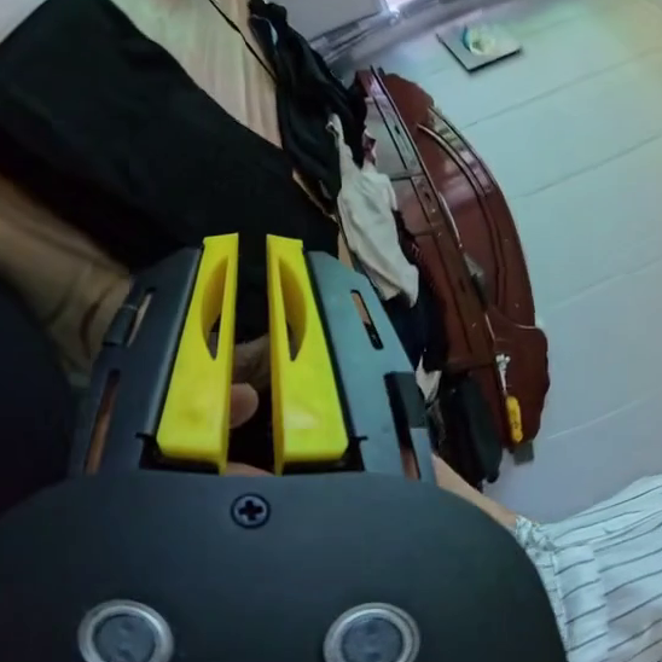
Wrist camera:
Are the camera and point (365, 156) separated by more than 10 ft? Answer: no
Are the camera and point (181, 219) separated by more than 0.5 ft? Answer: yes
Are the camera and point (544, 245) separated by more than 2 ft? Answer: yes
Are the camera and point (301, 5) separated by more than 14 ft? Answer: no
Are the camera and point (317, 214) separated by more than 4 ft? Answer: no
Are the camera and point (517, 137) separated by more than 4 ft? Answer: yes
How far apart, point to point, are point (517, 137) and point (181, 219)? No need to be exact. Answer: 7 ft
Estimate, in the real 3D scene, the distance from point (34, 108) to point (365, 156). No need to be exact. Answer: 6 ft
